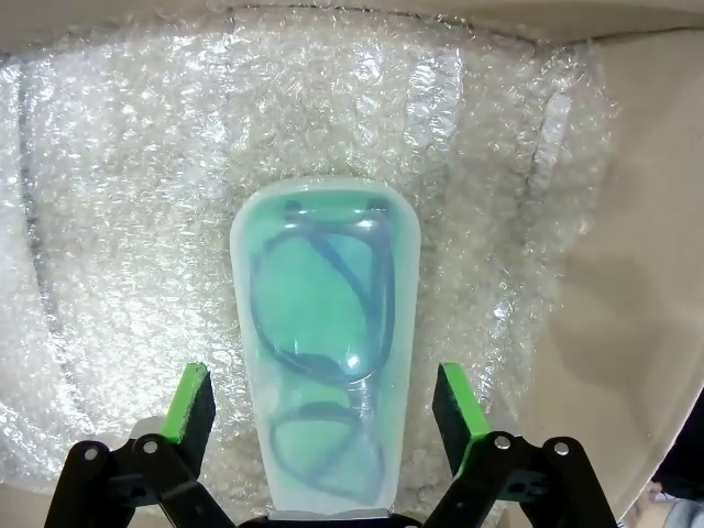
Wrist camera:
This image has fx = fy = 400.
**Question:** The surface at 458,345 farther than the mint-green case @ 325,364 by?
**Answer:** 0.025 m.

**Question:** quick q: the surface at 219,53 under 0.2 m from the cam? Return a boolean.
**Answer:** True

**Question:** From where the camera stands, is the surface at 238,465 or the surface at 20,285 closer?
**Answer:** The surface at 20,285.

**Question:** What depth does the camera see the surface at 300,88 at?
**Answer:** 0.127 m.

